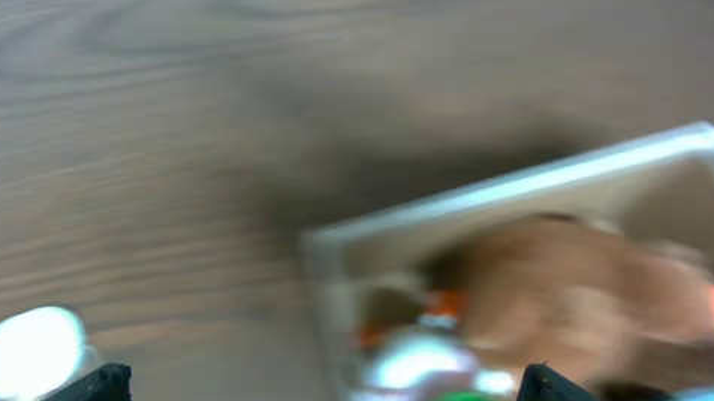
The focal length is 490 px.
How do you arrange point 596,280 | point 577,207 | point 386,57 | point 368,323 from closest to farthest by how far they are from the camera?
point 596,280, point 577,207, point 368,323, point 386,57

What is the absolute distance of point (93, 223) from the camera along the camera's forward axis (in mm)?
307

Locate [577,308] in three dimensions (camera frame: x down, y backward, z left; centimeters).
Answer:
(4.5, -20.4, -8.9)

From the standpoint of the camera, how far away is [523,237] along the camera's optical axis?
232 millimetres

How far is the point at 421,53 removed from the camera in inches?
14.46

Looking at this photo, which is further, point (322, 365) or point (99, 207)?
point (99, 207)

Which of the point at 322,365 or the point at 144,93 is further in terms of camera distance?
the point at 144,93

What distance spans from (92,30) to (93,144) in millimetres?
105

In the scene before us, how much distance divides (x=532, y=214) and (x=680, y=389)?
0.10 meters

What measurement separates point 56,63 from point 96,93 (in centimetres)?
4.7

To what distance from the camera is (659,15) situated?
1.264 feet

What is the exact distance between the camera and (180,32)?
14.62 inches

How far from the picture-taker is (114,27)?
14.67 inches

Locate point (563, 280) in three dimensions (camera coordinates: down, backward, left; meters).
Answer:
(0.034, -0.213, -0.088)

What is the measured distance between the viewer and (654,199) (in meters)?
0.26

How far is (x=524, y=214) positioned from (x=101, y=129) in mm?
286

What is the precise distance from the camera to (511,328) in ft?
0.67

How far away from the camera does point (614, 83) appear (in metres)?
0.36

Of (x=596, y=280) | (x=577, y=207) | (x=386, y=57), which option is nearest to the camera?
(x=596, y=280)

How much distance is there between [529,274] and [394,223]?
0.200ft

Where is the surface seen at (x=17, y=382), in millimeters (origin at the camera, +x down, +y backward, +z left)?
(103, -255, 193)

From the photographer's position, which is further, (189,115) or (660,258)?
(189,115)

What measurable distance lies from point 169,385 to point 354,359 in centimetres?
10.8
